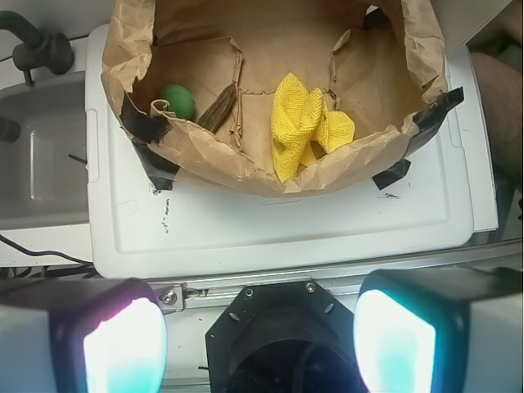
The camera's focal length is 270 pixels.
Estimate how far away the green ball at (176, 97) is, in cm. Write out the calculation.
Actual size: about 3.8 cm
Edges: (168, 85), (191, 118)
Apparent size = sqrt((191 - 168)^2 + (118 - 85)^2) = 40 px
Depth = focal length * actual size / apparent size = 270 * 3.8 / 40 = 25.6 cm
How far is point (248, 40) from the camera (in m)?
0.29
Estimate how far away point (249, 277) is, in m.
0.28
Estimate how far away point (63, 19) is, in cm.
28.4
